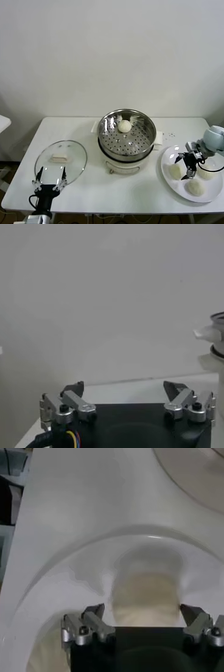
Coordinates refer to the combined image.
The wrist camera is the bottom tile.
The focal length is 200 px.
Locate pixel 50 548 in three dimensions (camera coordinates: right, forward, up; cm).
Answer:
(-8.1, 27.5, 1.6)

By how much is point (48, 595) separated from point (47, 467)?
0.600 ft

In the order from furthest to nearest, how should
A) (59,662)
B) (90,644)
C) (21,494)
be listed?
(21,494) → (59,662) → (90,644)

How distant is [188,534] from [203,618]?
13.3 cm

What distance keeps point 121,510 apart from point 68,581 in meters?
0.119

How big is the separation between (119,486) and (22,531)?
14.6 cm

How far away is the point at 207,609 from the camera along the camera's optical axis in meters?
0.239

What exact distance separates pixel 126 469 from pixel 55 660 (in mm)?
269

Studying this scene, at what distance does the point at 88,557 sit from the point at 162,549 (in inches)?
3.60

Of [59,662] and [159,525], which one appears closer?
[59,662]

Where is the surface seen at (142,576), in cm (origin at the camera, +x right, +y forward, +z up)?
(3.8, 24.8, -2.0)

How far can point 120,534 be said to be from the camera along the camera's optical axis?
0.272 metres

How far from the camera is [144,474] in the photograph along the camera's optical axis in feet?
0.940

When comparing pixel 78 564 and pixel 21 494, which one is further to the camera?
pixel 21 494

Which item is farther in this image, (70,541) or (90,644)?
(70,541)

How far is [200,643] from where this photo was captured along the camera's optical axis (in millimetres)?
144

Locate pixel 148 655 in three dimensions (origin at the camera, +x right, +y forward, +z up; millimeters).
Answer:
(24, 129, -63)

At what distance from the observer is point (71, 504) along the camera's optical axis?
28.5 cm

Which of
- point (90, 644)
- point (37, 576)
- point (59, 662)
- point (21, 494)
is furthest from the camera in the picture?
point (21, 494)

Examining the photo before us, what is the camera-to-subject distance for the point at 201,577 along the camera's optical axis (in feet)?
0.785

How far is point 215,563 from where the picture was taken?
233mm

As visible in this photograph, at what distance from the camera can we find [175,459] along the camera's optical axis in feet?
0.913

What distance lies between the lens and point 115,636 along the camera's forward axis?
0.155 meters
